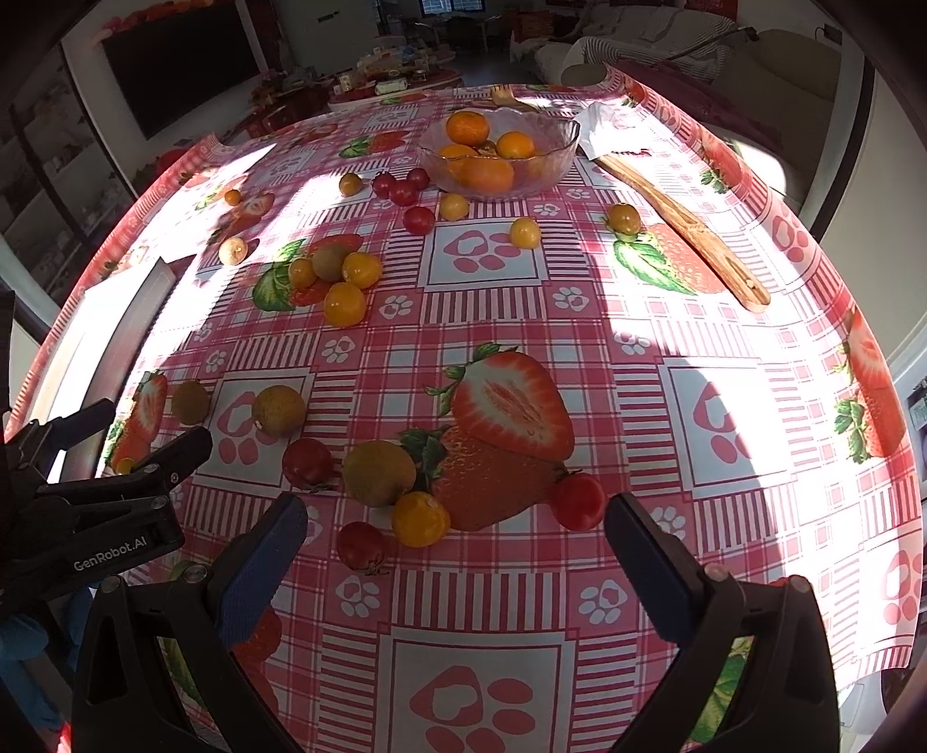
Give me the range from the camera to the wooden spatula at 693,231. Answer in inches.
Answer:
Approx. 7.5in
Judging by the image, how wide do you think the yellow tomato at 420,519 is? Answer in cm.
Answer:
Approx. 2.1cm
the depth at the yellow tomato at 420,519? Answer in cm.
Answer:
Approx. 12.0cm
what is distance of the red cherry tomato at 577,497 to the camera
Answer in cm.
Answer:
Approx. 12.1cm
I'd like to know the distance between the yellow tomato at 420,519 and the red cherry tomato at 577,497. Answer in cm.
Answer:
Approx. 5.7cm
